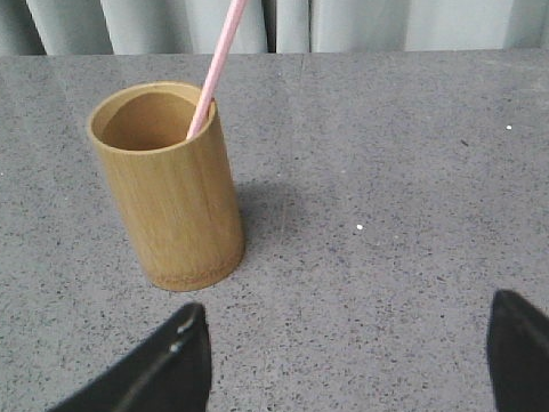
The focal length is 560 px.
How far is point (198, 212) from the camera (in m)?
0.365
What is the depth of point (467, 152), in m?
0.534
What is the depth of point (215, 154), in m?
0.353
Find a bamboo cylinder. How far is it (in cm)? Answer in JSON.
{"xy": [171, 186], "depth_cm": 34.3}
